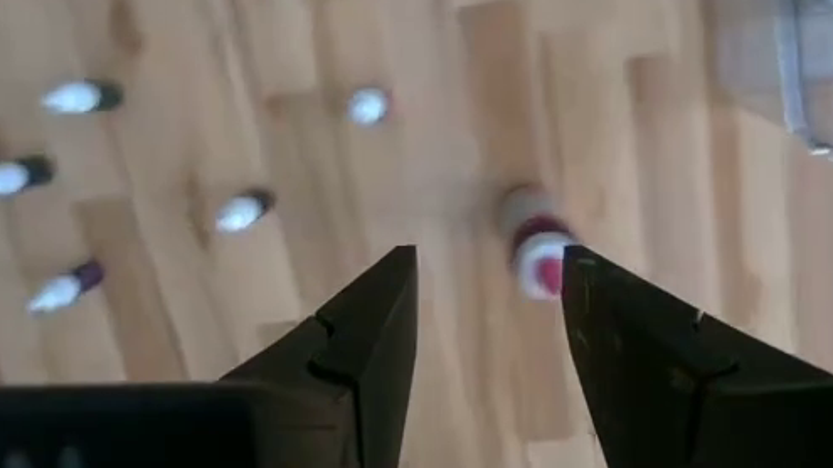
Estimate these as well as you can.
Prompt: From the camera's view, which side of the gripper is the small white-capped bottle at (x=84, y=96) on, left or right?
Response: left

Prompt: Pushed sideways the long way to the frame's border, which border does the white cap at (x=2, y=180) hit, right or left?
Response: right

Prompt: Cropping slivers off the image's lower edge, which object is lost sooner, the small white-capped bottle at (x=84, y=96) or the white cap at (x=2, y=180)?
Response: the white cap

